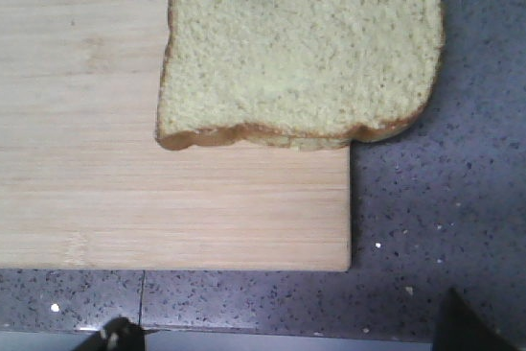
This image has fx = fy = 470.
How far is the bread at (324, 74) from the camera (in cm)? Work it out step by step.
Physical size ≈ 13.7 cm
Edges: (162, 74), (435, 74)
Size in pixels = 435 − 162 = 273 px
Depth = focal length × physical size ÷ size in pixels = 470 × 13.7 ÷ 273 = 23.6 cm
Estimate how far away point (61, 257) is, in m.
0.25
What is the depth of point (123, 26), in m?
0.27
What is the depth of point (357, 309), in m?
0.25
